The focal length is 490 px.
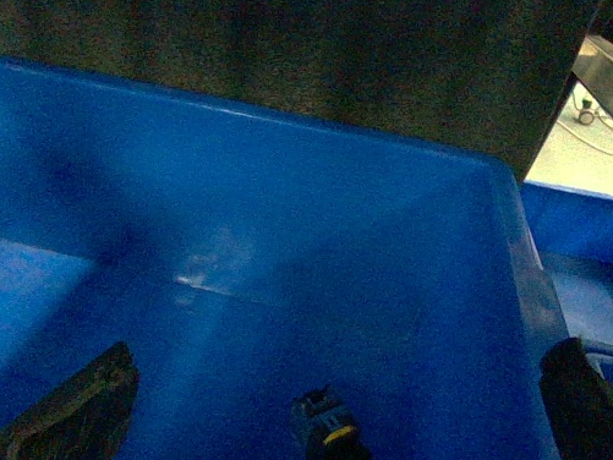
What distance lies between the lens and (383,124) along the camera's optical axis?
31.3cm

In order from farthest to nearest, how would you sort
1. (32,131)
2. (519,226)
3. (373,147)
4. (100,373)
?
1. (32,131)
2. (373,147)
3. (519,226)
4. (100,373)

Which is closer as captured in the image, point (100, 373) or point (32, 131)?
point (100, 373)

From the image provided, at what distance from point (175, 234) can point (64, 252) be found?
4.46 inches

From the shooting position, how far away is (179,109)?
0.314 m

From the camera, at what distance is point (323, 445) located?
28.0 cm

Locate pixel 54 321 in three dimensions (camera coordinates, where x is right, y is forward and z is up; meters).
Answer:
(-0.190, 0.365, -0.069)

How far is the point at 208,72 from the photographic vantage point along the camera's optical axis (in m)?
0.318

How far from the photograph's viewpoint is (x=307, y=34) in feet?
0.962

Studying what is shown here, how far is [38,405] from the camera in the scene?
7.7 cm

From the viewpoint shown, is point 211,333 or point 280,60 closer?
point 280,60

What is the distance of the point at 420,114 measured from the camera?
30.5 centimetres

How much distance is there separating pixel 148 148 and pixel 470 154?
208 mm

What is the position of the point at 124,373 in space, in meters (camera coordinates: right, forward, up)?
(-0.034, 0.090, -0.027)

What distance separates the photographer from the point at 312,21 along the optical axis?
288mm

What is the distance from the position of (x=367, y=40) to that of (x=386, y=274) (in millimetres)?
156

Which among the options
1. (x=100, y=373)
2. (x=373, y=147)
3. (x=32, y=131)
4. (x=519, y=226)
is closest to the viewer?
(x=100, y=373)

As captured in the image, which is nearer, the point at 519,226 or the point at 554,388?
the point at 554,388

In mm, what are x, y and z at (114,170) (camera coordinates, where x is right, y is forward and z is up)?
(-138, 354, 43)

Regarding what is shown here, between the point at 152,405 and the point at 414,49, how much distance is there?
0.277m

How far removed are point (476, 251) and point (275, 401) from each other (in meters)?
0.168

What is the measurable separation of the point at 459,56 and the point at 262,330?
0.233 m

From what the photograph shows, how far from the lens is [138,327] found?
37.0cm
